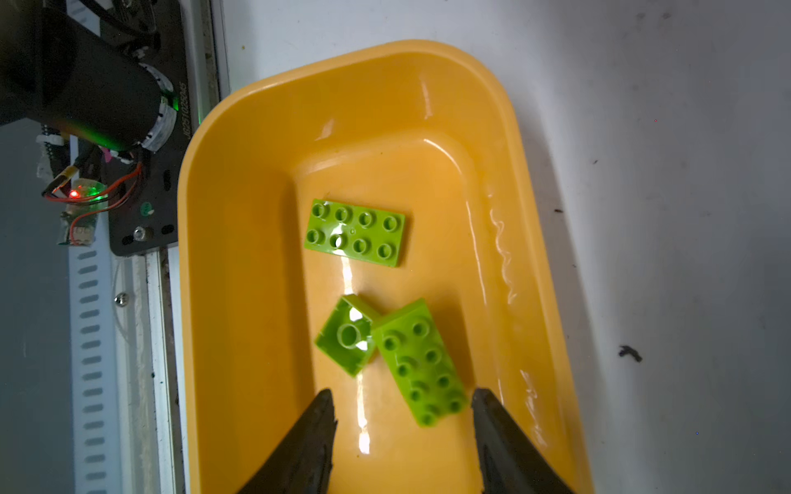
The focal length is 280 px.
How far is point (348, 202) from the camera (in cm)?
18.9
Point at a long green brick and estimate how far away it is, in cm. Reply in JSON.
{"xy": [419, 363], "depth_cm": 14.9}
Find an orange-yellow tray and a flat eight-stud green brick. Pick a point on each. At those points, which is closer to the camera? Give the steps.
Orange-yellow tray: pixel (188, 256), depth ≈ 13.2 cm
Flat eight-stud green brick: pixel (354, 233), depth ≈ 17.7 cm
Depths: 13.2 < 17.7
Answer: orange-yellow tray
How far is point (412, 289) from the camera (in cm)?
17.7
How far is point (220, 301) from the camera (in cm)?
14.1
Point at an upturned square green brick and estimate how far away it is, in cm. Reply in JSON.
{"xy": [347, 336], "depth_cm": 16.8}
